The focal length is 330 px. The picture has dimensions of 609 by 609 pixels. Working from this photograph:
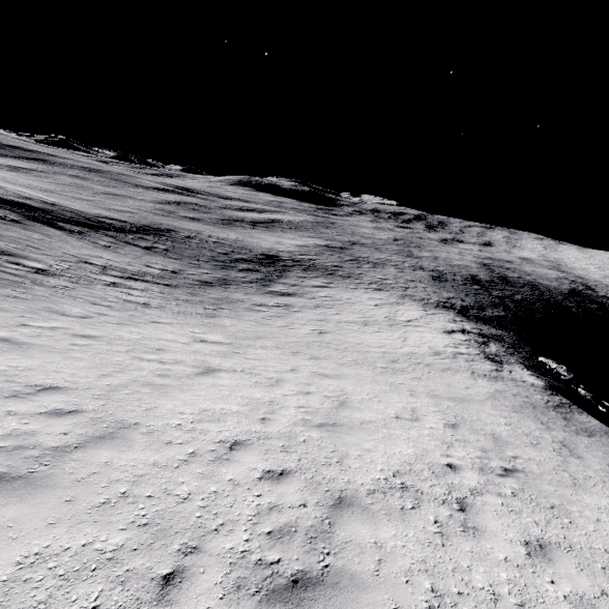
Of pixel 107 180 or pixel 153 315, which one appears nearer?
pixel 153 315

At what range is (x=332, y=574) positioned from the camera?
13.1 feet

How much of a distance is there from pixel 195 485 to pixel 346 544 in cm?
231

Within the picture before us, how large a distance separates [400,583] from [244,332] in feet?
42.3

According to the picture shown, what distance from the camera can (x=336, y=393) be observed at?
1033 centimetres

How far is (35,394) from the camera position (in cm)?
646

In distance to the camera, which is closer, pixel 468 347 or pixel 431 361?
pixel 431 361

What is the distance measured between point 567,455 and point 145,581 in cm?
1010

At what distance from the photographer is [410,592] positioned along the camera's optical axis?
3993 mm

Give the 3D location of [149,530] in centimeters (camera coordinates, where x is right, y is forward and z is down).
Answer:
(-188, 403, 274)

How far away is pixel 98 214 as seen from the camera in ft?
118

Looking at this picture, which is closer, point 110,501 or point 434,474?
point 110,501

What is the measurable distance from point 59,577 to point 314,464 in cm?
395

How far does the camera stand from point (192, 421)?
22.7ft

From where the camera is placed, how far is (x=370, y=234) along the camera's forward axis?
79.9m

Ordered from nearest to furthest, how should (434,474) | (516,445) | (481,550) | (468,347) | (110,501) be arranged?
(110,501), (481,550), (434,474), (516,445), (468,347)

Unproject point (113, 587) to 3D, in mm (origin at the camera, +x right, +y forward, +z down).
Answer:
(-1885, 3283, 2788)

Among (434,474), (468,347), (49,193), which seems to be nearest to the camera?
(434,474)

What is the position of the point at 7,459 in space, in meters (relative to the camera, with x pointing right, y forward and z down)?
(-4.20, 4.64, 2.19)

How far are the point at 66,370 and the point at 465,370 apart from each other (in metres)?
15.4

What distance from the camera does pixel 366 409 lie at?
9.41 meters

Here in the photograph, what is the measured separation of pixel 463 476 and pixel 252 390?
17.6 ft

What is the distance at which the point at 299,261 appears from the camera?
40763mm
